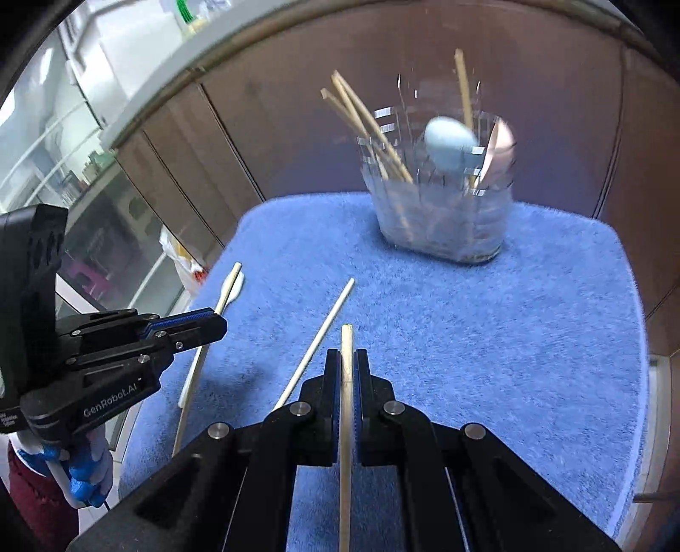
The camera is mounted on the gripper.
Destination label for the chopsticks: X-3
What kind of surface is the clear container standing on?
It is standing on a blue, towel-like cloth.

Now determine: the holder located at x=442, y=212 or the pinkish spoon located at x=500, y=149, which is farther from the camera? Reply in plain English.
I'd go with the holder.

Which would the camera see as farther away: the light blue spoon located at x=449, y=140 or the spot at pixel x=293, y=197? Reply in plain English.
The farther one is the spot at pixel x=293, y=197.

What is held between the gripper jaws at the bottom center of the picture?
A chopstick

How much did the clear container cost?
Can't tell from the photo.

What is the distance between the camera and the spot at pixel x=447, y=395 in mm? Reply in plain English.
Maybe 188 mm.

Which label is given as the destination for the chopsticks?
The destination label for the chopsticks is X-3.

